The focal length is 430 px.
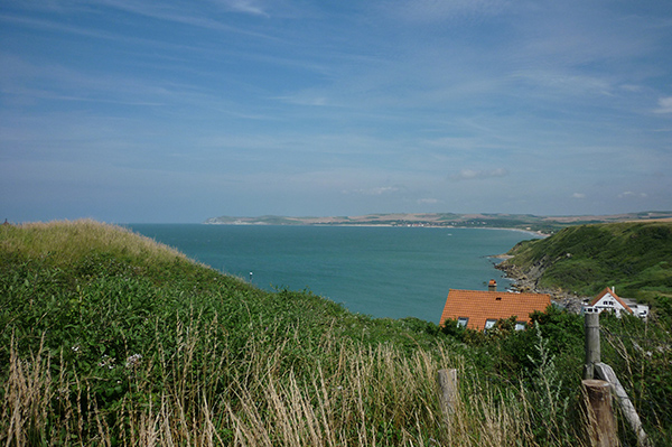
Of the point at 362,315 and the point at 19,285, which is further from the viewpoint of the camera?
the point at 362,315

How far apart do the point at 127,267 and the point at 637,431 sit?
10.8 meters

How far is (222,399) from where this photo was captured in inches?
157

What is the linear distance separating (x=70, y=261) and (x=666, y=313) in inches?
471

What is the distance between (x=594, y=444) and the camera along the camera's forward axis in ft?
9.71

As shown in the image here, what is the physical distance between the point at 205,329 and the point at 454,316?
77.4ft

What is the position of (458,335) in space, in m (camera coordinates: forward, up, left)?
(13.39, -3.52, -3.85)

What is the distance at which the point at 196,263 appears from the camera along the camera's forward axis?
14797 mm

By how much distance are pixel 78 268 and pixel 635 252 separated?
218ft

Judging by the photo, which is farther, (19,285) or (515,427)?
(19,285)

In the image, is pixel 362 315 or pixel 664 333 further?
pixel 362 315

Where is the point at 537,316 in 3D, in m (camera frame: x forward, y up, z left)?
(10.09, -2.20, -4.76)

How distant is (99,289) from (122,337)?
51.7 inches

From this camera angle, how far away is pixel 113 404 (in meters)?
3.38

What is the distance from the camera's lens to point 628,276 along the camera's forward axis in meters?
50.6

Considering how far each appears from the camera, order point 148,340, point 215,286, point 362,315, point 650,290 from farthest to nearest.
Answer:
point 650,290, point 362,315, point 215,286, point 148,340

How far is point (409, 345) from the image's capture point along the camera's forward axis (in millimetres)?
9180

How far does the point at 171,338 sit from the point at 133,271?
24.8 ft

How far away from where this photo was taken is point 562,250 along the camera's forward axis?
68.8m

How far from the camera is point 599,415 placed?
116 inches

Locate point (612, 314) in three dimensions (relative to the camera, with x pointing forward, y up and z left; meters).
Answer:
(8.66, -1.84, -5.61)

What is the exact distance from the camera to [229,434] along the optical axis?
3518mm

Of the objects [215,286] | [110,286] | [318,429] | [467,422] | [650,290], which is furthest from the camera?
[650,290]
